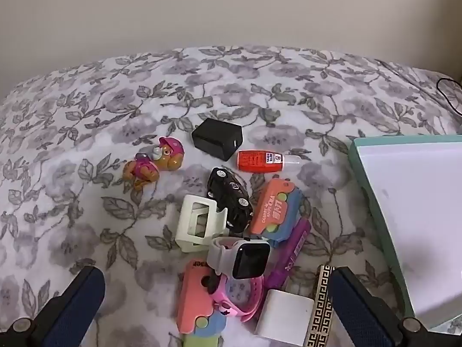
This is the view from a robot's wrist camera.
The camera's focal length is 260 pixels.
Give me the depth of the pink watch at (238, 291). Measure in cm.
The pink watch at (238, 291) sits about 24cm away.
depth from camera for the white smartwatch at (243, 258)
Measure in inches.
It's 8in away.
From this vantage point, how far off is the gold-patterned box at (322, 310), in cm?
Somewhere near 19cm.
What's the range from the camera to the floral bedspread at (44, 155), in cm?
I'd say 39cm.
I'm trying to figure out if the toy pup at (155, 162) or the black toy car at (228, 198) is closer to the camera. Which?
That's the black toy car.
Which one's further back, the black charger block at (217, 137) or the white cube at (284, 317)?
The more distant is the black charger block.
